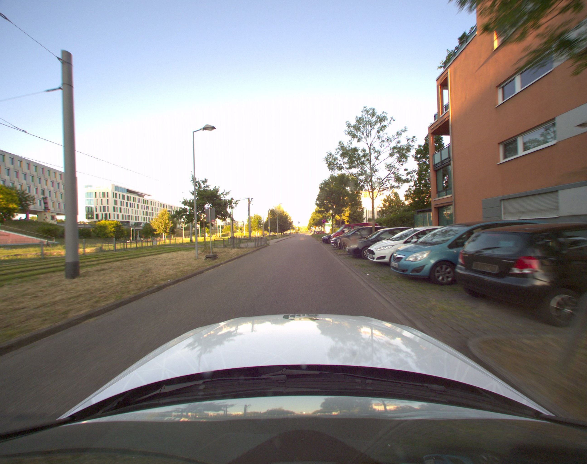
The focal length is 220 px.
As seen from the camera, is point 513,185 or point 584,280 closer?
point 584,280

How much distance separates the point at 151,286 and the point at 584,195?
571 inches

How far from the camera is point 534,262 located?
3.27m

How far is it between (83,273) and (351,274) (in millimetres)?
9648

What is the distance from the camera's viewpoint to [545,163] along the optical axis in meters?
8.68

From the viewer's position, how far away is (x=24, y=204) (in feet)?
193

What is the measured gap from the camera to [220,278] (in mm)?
7523

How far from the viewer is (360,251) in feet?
35.7

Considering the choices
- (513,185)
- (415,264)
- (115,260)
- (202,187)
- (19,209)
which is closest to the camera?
(415,264)

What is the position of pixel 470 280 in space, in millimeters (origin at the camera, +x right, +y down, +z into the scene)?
(3300, 886, 4047)

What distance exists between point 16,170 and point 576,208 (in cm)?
11514

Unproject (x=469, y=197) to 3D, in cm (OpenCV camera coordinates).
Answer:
(1046, -203, 1286)

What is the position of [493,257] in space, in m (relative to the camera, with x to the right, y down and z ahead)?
(3.47, 0.44, 3.77)

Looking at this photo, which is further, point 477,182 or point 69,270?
point 477,182

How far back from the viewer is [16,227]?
51057 mm

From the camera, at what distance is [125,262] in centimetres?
1128

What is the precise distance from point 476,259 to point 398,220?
1975 centimetres

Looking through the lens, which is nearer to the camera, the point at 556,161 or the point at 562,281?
the point at 562,281

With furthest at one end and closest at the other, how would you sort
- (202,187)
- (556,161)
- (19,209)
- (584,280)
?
(19,209) > (202,187) > (556,161) > (584,280)

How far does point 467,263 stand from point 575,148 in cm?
827

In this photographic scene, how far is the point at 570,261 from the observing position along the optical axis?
319 cm

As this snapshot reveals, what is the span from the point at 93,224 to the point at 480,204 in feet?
327

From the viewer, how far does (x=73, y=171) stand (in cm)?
762
